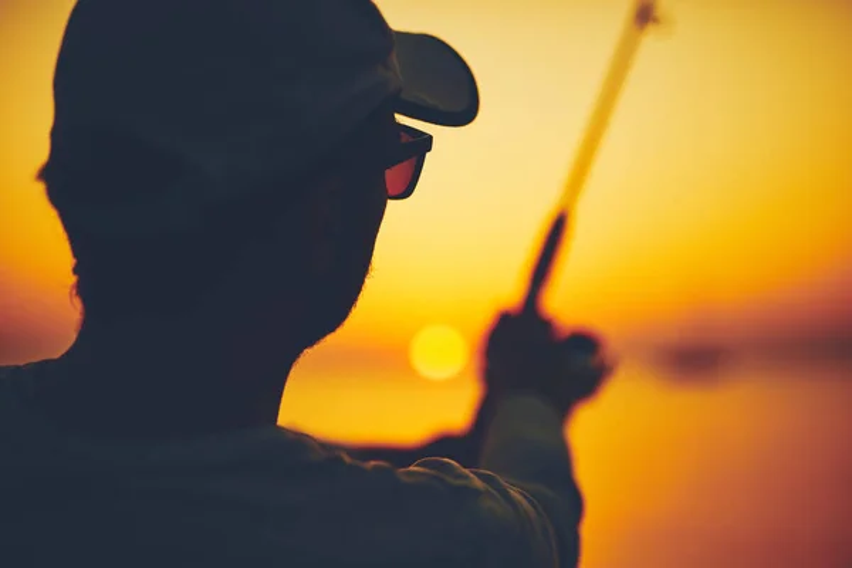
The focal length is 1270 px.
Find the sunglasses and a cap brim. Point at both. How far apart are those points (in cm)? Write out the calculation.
Sunglasses: at (406, 162), depth ≈ 77.7 cm
Cap brim: at (435, 81), depth ≈ 75.3 cm
Difference in the image plane ≈ 4.9 cm
Depth difference = 77.7 - 75.3 = 2.4 cm
Distance = sqrt(difference in the image plane^2 + depth difference^2) = sqrt(4.9^2 + 2.4^2) = 5.5 cm
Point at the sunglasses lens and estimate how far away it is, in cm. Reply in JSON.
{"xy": [401, 173], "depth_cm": 79.0}
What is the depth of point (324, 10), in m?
0.66
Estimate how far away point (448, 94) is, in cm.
75.7
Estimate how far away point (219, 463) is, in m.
0.64
